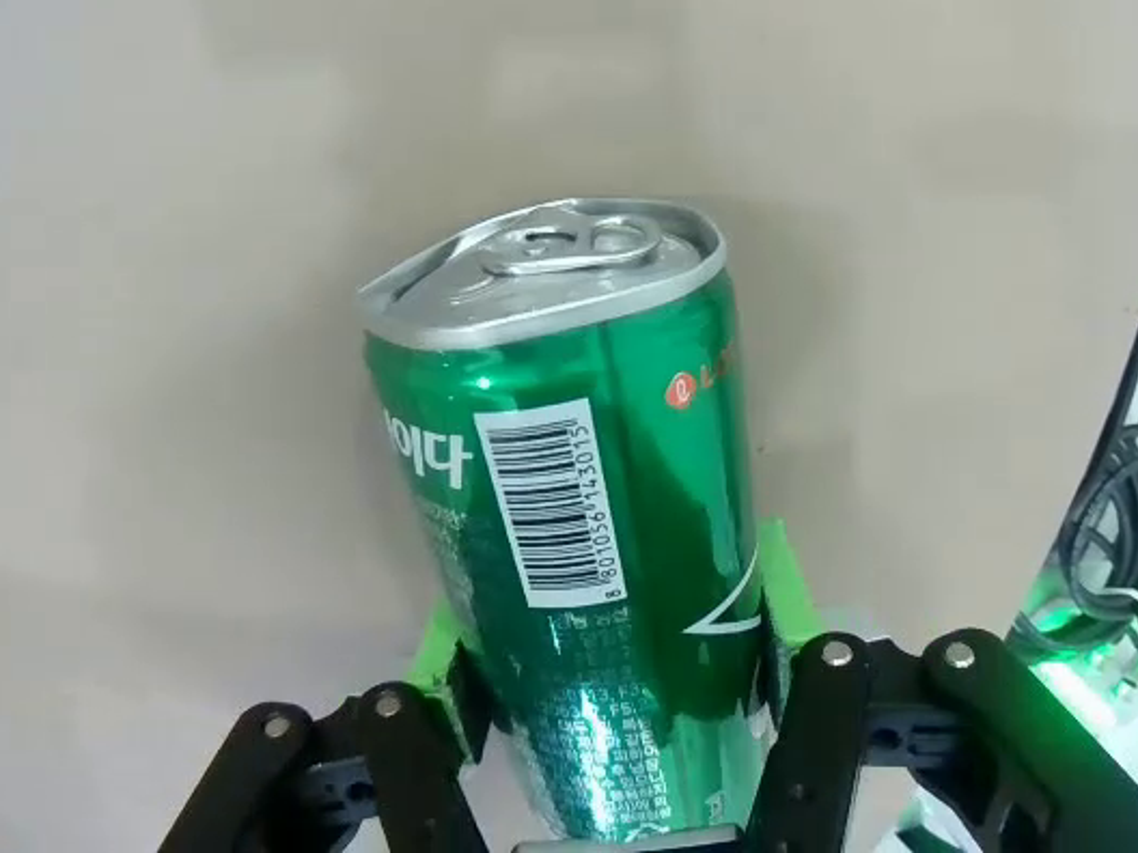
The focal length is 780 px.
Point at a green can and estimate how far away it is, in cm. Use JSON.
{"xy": [557, 369], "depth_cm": 8.8}
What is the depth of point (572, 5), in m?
0.117
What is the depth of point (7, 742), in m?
0.131
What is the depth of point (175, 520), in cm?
12.7
